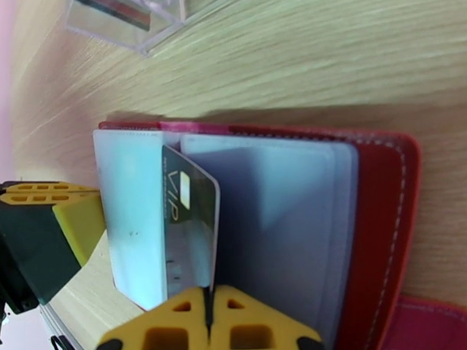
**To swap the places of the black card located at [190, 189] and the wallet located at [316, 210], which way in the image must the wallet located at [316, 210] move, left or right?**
Left.

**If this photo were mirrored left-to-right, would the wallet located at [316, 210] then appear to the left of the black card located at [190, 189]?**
Yes.

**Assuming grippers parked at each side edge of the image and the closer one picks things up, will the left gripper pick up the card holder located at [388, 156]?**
No.

